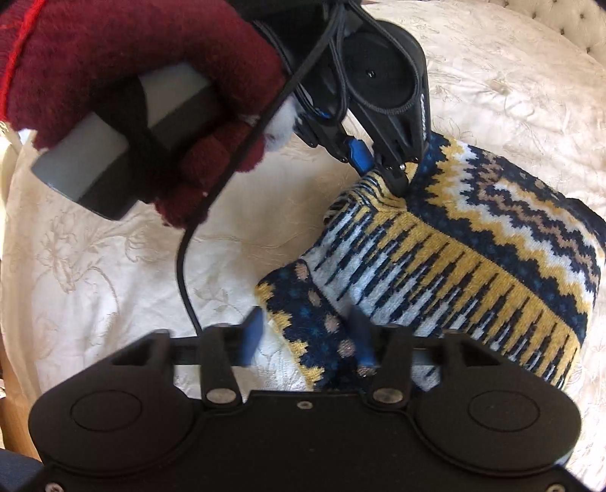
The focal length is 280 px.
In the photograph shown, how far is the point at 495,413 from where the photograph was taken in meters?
0.043

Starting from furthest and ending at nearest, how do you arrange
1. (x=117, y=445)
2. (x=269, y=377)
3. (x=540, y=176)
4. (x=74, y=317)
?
(x=540, y=176) > (x=74, y=317) > (x=269, y=377) > (x=117, y=445)

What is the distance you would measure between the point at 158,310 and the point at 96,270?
0.276 ft

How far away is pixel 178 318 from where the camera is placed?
19.0cm

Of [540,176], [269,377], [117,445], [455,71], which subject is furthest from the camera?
[455,71]

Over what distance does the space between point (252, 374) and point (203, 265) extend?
0.096 meters

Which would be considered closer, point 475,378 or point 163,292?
point 475,378

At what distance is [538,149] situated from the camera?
0.939 feet

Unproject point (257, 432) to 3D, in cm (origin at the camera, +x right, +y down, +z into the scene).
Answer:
(-0.9, 3.6, 4.6)

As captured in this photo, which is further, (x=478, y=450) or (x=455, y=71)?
(x=455, y=71)

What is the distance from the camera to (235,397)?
56 mm

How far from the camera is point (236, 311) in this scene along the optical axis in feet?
0.649

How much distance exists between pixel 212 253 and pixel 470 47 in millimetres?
770

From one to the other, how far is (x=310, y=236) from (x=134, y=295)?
15.4 cm

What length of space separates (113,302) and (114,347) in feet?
0.125

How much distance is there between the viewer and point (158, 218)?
239mm

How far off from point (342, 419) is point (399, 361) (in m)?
0.028

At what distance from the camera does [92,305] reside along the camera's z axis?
0.195 metres

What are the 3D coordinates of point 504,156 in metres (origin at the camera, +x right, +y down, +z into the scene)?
(0.246, -0.115, 0.273)

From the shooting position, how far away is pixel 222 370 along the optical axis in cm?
6.7

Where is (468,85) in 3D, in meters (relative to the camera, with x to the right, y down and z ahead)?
(0.278, -0.280, 0.365)

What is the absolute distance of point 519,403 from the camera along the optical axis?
0.043 metres

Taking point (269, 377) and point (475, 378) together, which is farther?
point (269, 377)
